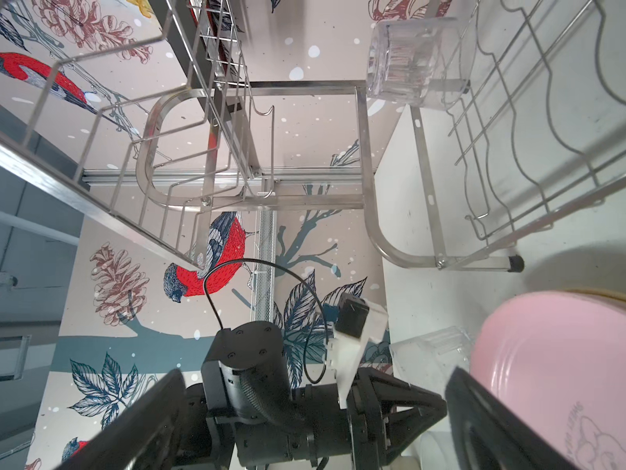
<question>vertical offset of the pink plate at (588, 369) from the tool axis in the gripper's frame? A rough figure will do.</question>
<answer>down: 7 centimetres</answer>
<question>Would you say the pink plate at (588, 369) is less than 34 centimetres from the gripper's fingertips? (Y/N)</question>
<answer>Y</answer>
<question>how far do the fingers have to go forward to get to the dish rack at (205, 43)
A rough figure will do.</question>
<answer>31 centimetres</answer>
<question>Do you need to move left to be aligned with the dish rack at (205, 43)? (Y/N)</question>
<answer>Y</answer>
